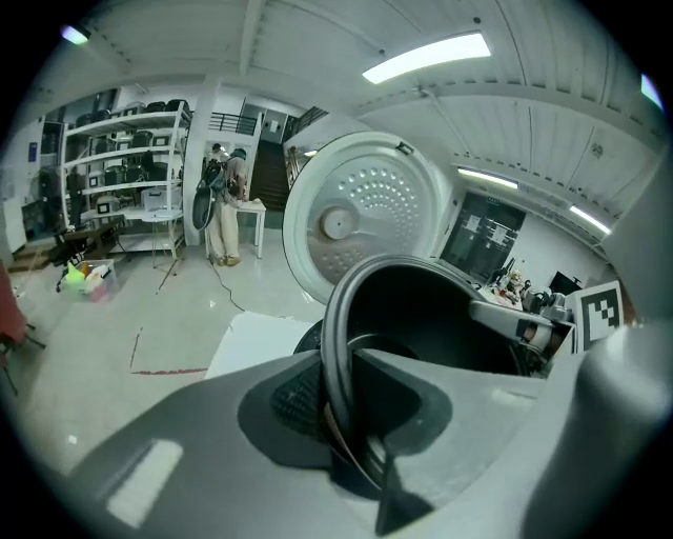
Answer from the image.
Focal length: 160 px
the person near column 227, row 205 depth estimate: 156cm
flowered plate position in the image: Can't see any flowered plate
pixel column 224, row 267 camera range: 181cm
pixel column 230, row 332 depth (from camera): 37cm
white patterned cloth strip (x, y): White patterned cloth strip not found
